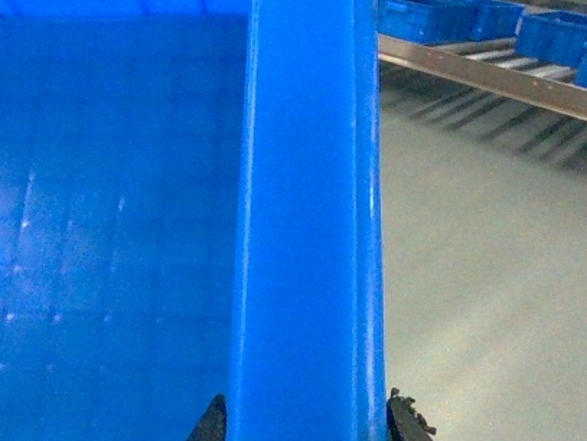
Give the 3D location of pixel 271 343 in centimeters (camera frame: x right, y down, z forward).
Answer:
(-0.3, 1.6, 7.5)

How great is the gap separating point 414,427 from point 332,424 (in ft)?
0.049

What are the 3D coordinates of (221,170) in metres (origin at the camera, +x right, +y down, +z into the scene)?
(-0.033, -0.022, 0.263)

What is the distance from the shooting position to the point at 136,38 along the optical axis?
0.906ft

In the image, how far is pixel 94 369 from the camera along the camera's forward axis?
22.0 cm

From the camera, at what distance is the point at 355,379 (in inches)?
2.91

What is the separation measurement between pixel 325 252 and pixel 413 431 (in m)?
0.028

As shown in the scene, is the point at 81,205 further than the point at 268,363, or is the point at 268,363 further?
the point at 81,205

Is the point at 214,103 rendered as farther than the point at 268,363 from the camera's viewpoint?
Yes

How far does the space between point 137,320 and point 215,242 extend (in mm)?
47

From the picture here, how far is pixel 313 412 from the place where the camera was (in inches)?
2.81

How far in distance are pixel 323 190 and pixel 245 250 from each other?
0.045ft

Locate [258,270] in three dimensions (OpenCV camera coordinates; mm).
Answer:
(-5, 7, 77)

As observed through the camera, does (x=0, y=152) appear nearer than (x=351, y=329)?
No

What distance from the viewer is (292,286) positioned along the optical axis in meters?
0.077

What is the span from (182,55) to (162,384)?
15.2 cm

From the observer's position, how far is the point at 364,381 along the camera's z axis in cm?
7.5

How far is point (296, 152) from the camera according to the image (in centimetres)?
8.4

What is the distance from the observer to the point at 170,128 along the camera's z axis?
10.54 inches

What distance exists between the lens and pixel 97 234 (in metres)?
0.244

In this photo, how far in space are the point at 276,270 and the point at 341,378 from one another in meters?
0.016
